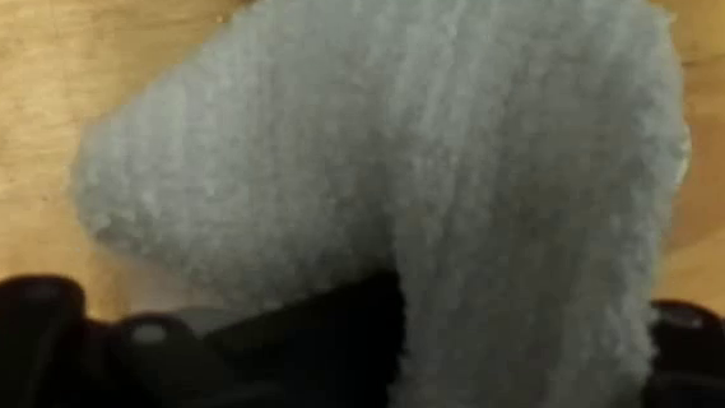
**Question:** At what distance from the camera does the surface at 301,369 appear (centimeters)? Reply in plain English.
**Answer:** Seen from the camera, the surface at 301,369 lies at a depth of 13.1 centimeters.

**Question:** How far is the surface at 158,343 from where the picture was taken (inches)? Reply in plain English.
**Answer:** The camera sees the surface at 158,343 at a depth of 4.6 inches.

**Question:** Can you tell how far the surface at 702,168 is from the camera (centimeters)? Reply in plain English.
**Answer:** The depth of the surface at 702,168 is 40.9 centimeters.

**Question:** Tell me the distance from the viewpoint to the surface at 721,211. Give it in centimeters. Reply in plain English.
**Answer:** Looking through the camera, the surface at 721,211 is about 41.2 centimeters away.

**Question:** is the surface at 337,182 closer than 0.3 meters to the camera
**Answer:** Yep

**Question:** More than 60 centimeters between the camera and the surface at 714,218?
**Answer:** Nope

